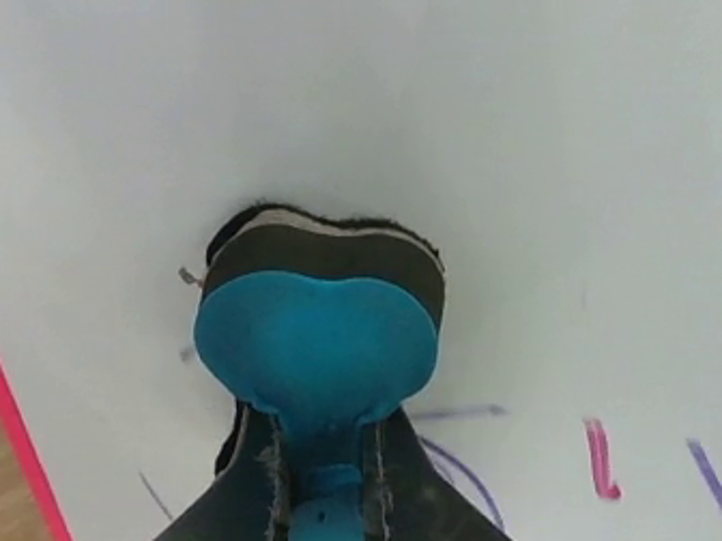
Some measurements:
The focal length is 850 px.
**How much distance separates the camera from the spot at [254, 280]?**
Estimated at 4.8 inches.

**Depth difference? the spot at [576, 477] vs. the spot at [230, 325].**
Close to 1.5 inches.

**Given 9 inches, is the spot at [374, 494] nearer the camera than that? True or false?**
true

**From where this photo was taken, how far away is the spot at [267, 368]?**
I'd estimate 4.9 inches.

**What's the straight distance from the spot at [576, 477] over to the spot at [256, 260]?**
It comes to 3.2 inches.

